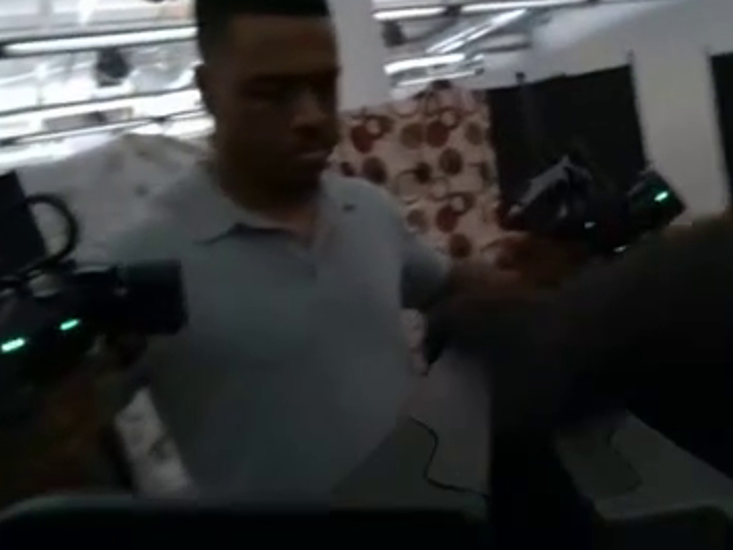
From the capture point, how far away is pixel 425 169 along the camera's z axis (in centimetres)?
221.6

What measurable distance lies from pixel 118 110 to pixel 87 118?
17.9cm

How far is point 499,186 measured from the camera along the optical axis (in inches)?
89.85

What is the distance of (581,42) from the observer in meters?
4.840

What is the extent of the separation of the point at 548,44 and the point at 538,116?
2.584 meters

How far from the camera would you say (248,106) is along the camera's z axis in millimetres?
635

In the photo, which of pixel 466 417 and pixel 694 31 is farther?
pixel 694 31

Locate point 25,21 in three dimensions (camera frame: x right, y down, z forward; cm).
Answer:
(-187.4, -140.4, 380.4)

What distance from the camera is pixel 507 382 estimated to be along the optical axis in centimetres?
8.6

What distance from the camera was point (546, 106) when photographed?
265.2cm

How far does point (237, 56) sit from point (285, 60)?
0.141 ft

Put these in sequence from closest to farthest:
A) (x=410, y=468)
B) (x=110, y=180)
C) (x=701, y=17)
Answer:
(x=410, y=468) < (x=110, y=180) < (x=701, y=17)

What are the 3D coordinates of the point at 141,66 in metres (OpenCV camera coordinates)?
(-1.362, -1.270, 4.150)

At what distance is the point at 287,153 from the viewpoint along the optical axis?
65.1 cm

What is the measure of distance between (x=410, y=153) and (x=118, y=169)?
2.929 ft

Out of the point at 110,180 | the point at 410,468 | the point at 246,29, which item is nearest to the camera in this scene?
the point at 410,468

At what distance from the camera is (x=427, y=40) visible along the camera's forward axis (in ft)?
15.572

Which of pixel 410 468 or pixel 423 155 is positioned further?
pixel 423 155

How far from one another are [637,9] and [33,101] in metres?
4.155

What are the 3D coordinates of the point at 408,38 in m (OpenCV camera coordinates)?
(0.309, -1.703, 4.717)

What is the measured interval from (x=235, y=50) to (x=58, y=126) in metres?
3.911

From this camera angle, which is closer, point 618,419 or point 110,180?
point 618,419

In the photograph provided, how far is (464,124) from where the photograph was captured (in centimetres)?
224.1
